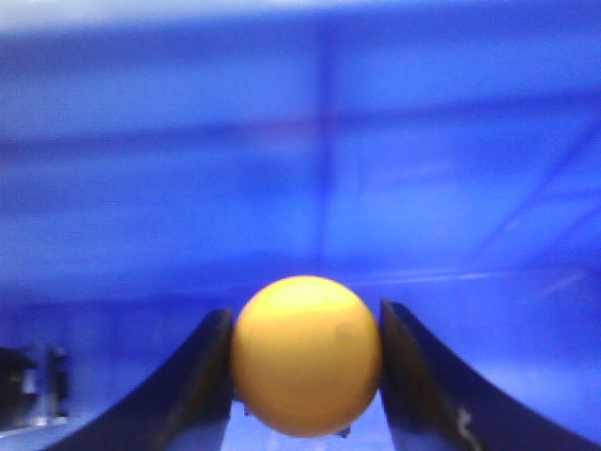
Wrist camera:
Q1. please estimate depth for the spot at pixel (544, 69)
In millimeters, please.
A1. ~85 mm

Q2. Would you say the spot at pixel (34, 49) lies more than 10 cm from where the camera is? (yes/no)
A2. no

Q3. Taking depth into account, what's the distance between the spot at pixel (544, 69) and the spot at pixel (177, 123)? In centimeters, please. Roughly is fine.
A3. ~7 cm

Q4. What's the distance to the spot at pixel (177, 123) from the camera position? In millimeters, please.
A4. ~90 mm

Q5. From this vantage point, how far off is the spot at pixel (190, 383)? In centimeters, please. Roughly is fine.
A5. ~8 cm

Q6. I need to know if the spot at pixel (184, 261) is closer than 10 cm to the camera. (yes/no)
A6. no

